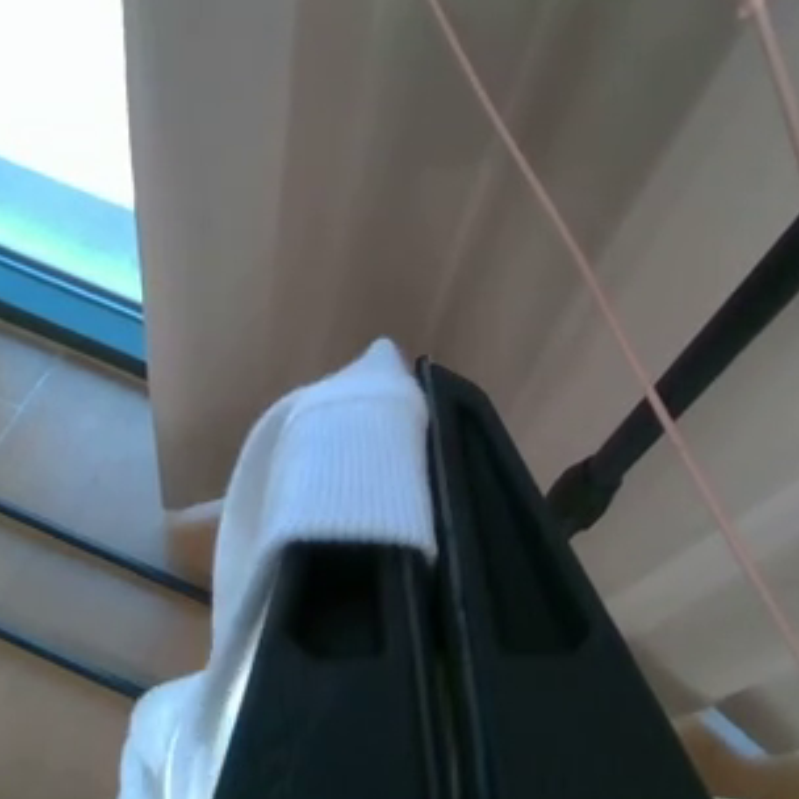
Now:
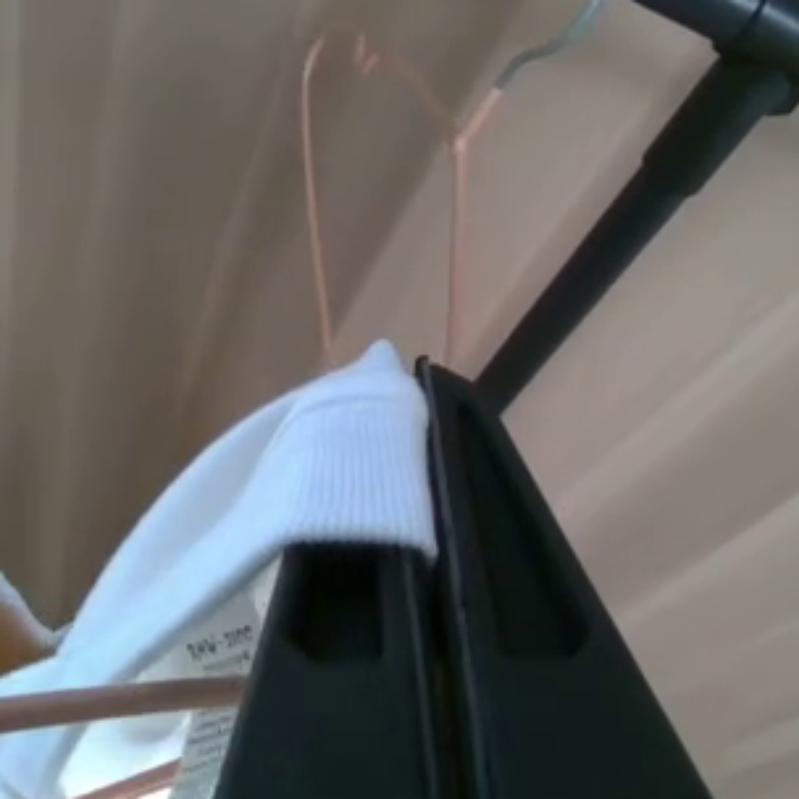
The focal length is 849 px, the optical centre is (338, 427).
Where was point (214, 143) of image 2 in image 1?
[484, 50]
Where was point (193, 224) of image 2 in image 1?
[457, 139]
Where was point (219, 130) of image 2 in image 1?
[490, 36]
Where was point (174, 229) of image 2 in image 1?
[438, 145]
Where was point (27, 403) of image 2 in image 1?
[288, 320]
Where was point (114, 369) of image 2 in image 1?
[370, 288]
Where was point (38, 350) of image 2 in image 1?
[301, 268]
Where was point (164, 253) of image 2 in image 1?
[426, 170]
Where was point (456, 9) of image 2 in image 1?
out of view
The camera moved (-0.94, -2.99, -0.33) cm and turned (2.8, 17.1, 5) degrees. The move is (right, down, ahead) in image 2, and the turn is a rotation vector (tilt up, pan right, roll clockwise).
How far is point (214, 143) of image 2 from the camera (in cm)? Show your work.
In image 1: (484, 50)
Lens distortion: small
Without the rotation = (484, 50) rotated by (-2.8, -17.1, -5) degrees = (197, 99)
Shift in y = 99 - 143 = -44 px
Pixels from centre = 99 - 427 = -328 px
Depth = (focal length * move down - pixels from centre * move ahead) / shift = (849 * (-2.99) - (-328) * (-0.33)) / (-44) = (-2538.51 - 108.24) / (-44) = -2646.75 / (-44) = 60.2 cm
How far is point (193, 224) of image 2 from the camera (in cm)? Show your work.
In image 1: (457, 139)
Lens distortion: small
Without the rotation = (457, 139) rotated by (-2.8, -17.1, -5) degrees = (178, 185)
Shift in y = 185 - 224 = -39 px
Pixels from centre = 185 - 427 = -242 px
Depth = (focal length * move down - pixels from centre * move ahead) / shift = (849 * (-2.99) - (-242) * (-0.33)) / (-39) = (-2538.51 - 79.86) / (-39) = -2618.37 / (-39) = 67.1 cm
